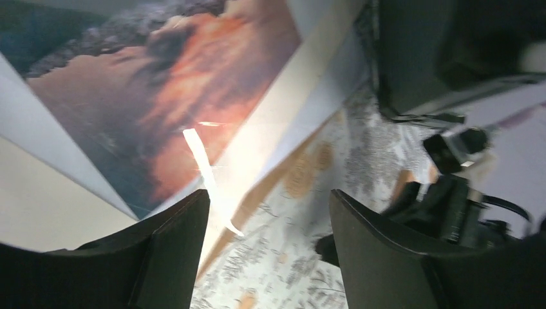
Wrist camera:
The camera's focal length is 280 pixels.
Prompt: What is the distance between the camera and pixel (167, 267) (meters)?
Response: 0.087

Prompt: 0.5 meters: is pixel (395, 201) farther than that from the camera? Return a boolean.
Response: false

Prompt: How much extra distance from the camera does pixel (358, 114) have compared with pixel (510, 36) (meters)?
Response: 0.199

Prompt: Compute the norm of the vector from pixel (252, 257) to pixel (233, 162). Measure in meters.
Response: 0.081

Prompt: Can you tell if pixel (233, 162) is more than 0.51 meters away from the camera? Return a boolean.
Response: false

